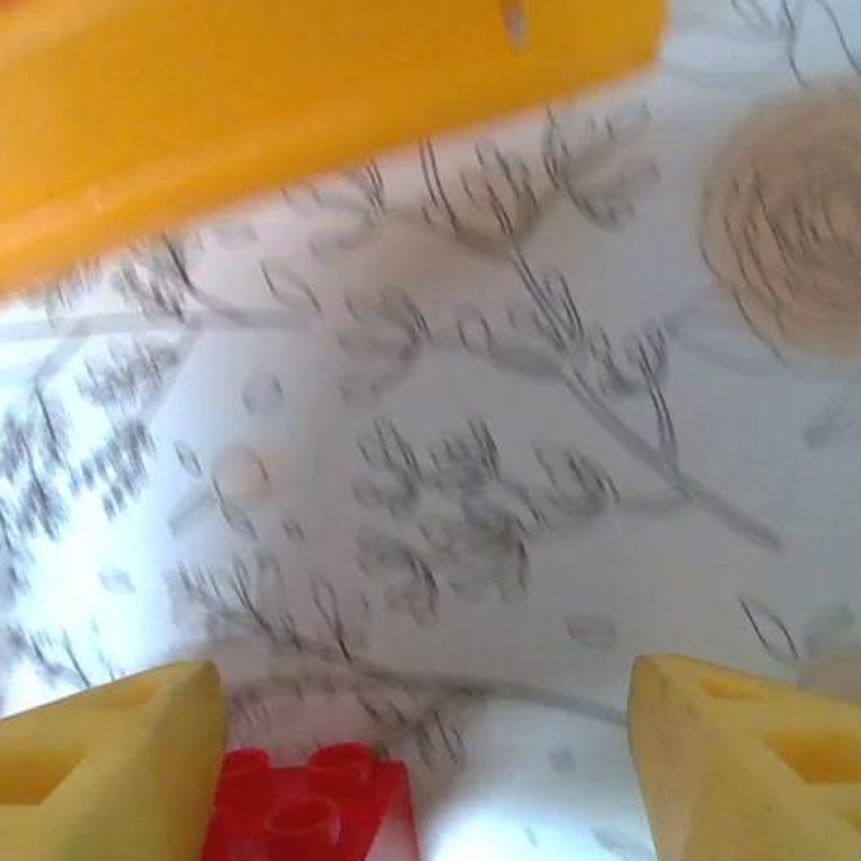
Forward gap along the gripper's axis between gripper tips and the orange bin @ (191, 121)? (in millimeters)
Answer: About 16 millimeters.
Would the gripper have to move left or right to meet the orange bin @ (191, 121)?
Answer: Left.
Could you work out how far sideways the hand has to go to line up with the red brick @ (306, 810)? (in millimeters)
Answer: Left 16 millimeters.
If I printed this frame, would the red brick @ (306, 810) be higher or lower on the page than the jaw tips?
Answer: Lower.
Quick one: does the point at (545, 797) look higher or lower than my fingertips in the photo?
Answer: Lower.
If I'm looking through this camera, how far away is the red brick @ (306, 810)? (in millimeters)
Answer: About 93 millimeters.
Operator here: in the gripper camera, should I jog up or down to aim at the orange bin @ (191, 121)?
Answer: Up.
